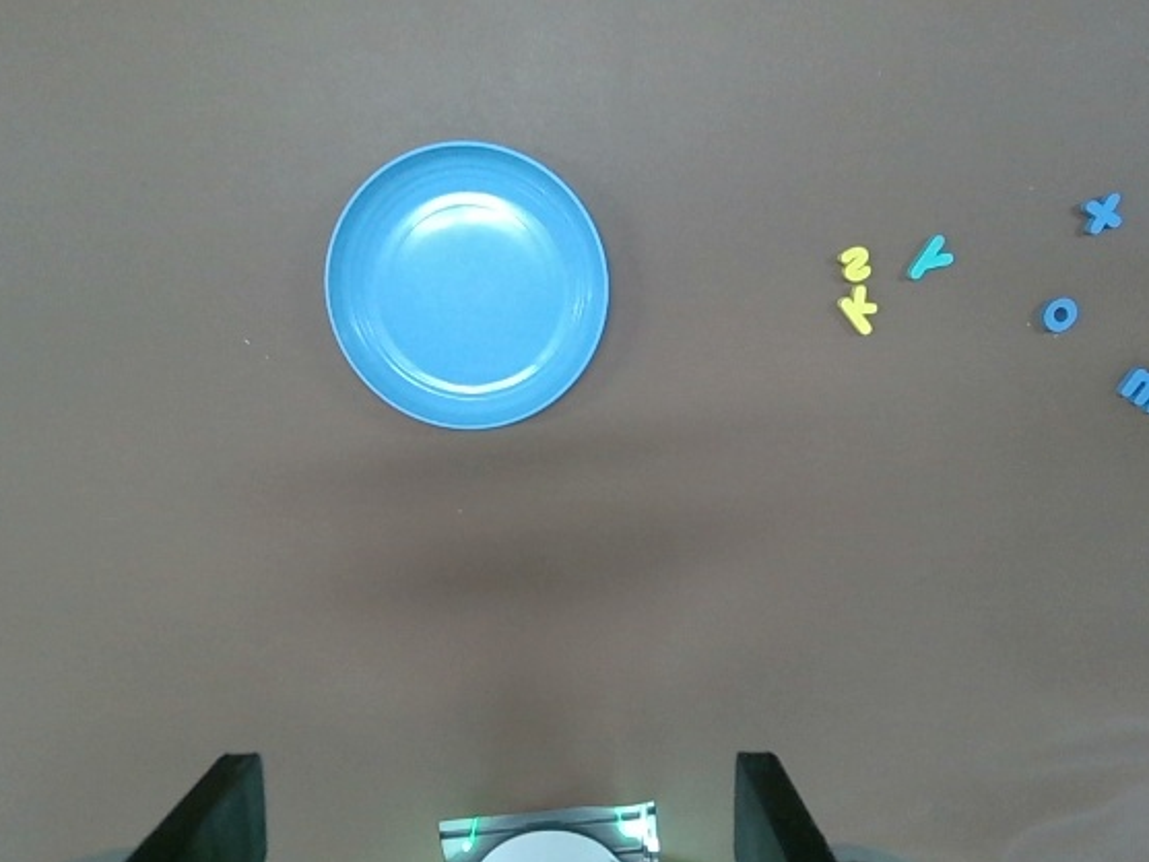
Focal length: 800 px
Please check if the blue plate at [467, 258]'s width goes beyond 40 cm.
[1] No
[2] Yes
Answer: [1]
